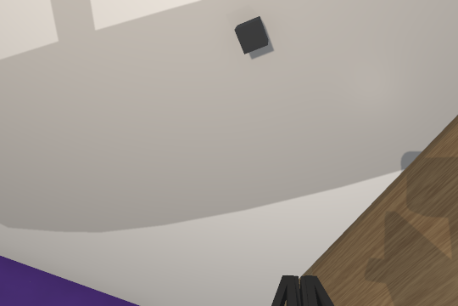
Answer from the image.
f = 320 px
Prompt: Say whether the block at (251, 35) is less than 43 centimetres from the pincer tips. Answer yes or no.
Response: yes

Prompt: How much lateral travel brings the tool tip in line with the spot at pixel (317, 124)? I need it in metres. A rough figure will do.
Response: right: 0.06 metres

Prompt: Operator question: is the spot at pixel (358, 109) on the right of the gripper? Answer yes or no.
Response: yes

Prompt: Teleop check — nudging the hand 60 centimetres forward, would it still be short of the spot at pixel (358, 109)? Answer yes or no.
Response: no

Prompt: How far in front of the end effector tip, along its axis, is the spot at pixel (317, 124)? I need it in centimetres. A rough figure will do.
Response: 33 centimetres

